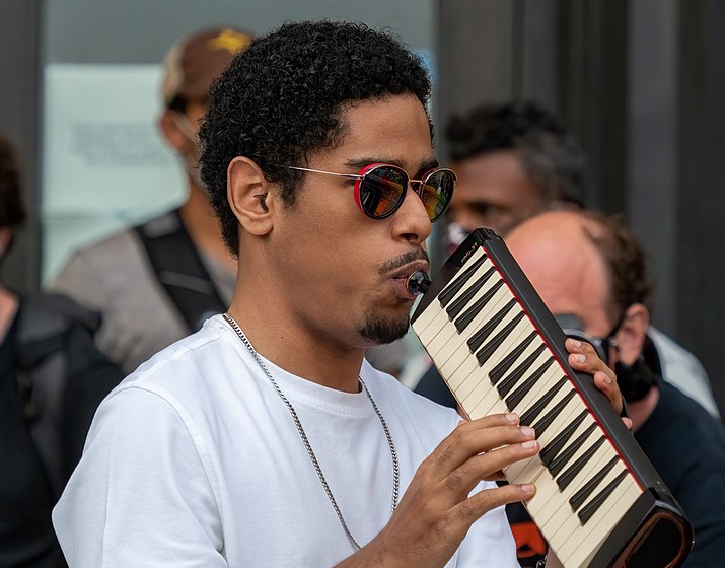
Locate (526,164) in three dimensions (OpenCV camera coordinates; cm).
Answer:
(54, -39, 800)

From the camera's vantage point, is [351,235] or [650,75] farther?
[650,75]

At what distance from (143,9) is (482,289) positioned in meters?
6.47

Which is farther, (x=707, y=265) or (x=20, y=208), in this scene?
(x=707, y=265)

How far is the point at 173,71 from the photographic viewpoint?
7302 millimetres

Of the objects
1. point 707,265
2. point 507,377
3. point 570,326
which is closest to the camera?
point 507,377

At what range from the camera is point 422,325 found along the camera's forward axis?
3646 millimetres

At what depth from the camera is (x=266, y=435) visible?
3.66 m

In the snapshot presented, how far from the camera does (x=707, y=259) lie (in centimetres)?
889

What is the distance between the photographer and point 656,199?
9.24m

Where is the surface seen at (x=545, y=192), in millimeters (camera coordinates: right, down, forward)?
(589, -296, 7889)

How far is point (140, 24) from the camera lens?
984cm

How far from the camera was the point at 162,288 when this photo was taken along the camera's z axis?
22.5 feet

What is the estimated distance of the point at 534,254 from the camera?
563 cm

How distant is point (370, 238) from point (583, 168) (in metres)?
4.56

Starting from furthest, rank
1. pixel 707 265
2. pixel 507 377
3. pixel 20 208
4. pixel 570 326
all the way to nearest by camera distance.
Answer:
pixel 707 265, pixel 20 208, pixel 570 326, pixel 507 377

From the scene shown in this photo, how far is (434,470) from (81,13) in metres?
6.81

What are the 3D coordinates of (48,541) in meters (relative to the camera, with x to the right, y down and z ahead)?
(-0.72, 0.59, 5.62)

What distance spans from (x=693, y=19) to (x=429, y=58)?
4.28 feet

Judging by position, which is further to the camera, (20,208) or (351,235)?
(20,208)

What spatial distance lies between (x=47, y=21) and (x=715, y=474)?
5.04 m

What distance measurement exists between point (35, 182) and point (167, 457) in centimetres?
632

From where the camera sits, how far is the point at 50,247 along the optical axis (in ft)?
32.0
